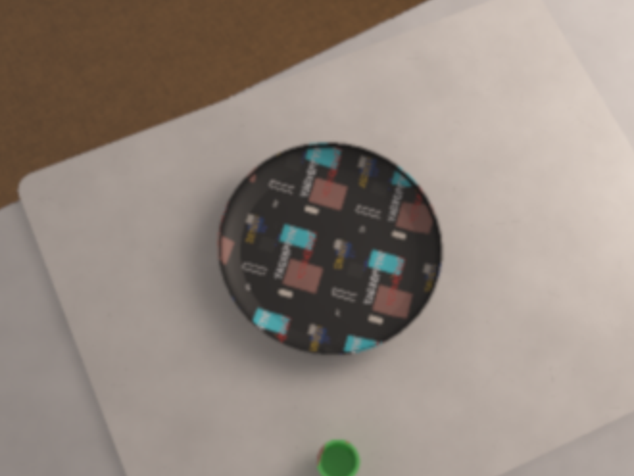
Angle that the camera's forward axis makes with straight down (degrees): 20
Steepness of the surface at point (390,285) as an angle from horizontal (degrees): 0
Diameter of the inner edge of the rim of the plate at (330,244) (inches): 8.1
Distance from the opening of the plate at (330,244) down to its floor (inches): 0.7
